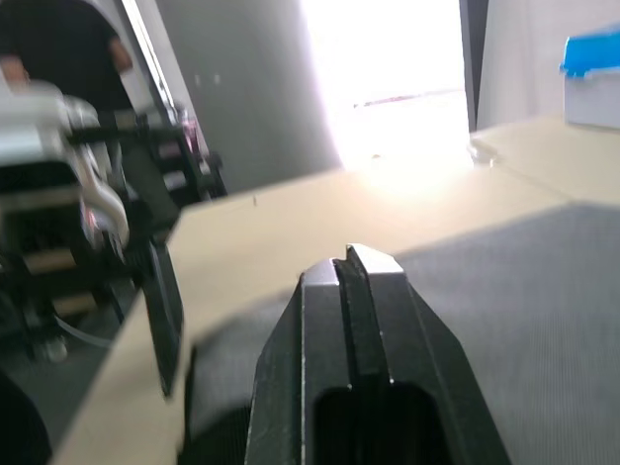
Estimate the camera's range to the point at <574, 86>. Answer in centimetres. 52.3 cm
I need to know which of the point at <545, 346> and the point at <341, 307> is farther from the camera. the point at <545, 346>
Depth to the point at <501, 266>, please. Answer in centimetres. 25.2 cm
